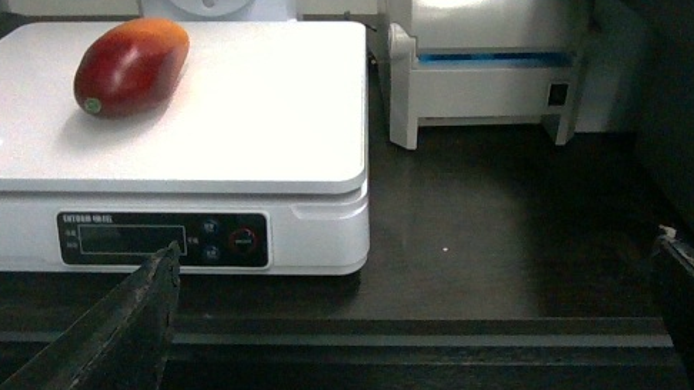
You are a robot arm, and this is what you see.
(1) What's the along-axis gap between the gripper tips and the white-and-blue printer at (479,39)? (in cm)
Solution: 38.5 centimeters.
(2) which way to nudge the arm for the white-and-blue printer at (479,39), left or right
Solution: Right.
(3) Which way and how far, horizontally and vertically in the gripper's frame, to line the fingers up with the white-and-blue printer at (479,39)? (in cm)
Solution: 9.1 centimeters to the right, 10.3 centimeters down.
